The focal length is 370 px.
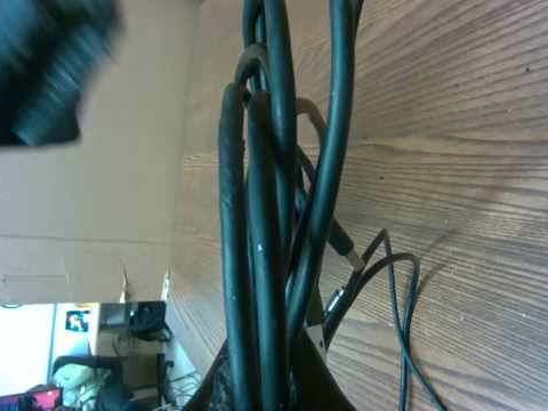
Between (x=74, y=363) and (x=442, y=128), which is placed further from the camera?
(x=74, y=363)

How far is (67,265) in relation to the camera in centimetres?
83.1

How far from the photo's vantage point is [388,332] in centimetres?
31.5

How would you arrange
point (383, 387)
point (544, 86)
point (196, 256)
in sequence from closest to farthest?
point (544, 86), point (383, 387), point (196, 256)

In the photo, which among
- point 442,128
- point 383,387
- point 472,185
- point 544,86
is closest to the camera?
point 544,86

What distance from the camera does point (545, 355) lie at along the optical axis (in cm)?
21.2

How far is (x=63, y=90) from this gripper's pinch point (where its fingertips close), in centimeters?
11.1

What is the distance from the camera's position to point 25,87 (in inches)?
4.74

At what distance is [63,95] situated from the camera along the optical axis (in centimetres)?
13.2

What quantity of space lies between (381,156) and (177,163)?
0.693 meters

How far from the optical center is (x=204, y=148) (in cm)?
78.6

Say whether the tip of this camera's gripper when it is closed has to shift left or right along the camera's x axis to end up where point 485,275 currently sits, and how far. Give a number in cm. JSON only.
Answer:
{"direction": "right", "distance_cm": 14.2}

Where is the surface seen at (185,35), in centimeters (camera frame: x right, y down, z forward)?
(-22.1, -42.5, 92.8)

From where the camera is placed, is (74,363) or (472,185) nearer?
(472,185)

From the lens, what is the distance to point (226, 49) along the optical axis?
0.728 metres

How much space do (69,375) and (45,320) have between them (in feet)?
1.896

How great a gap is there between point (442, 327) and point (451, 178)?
11.1 centimetres

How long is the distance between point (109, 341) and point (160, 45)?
3.231 meters

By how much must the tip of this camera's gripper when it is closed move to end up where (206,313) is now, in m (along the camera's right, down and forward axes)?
(-0.128, 0.167, 0.599)

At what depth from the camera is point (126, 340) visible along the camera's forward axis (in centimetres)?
345.7

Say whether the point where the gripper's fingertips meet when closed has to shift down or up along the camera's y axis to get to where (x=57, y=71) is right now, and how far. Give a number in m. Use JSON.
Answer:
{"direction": "up", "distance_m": 0.077}

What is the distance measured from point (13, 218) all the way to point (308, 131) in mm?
679

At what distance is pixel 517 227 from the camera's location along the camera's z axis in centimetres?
23.1

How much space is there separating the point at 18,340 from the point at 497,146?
12.904 ft

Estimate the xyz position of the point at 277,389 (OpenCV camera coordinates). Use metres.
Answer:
(0.001, 0.034, 0.068)

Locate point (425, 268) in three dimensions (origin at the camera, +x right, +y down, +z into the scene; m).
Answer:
(0.119, 0.050, 0.289)

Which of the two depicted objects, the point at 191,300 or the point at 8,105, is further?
the point at 191,300
